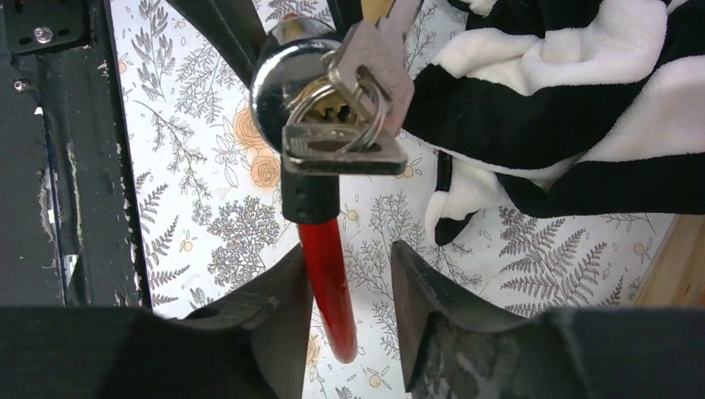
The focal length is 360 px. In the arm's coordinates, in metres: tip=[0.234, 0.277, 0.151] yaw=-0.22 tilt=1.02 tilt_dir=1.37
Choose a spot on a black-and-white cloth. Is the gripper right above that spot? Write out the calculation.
Black-and-white cloth: at (556, 111)
Where the gripper would land: (353, 247)
Error right in the picture ~ 0.120 m
Error up in the picture ~ 0.082 m
Picture right, in the arm's axes = (cos(yaw), sin(yaw)) = (cos(-0.22), sin(-0.22)) = (0.976, -0.218)
Picture up, in the arm's axes = (-sin(yaw), cos(yaw)) = (0.218, 0.976)
Move = error right * picture right + error up * picture up = 0.120 * (0.976, -0.218) + 0.082 * (0.218, 0.976) = (0.135, 0.054) m
New position = tip + move = (0.234, 0.277) + (0.135, 0.054) = (0.369, 0.331) m
Length of the move = sqrt(0.135**2 + 0.054**2) = 0.145 m
Lined up (within 0.02 m)? 0.145 >= 0.02, so no
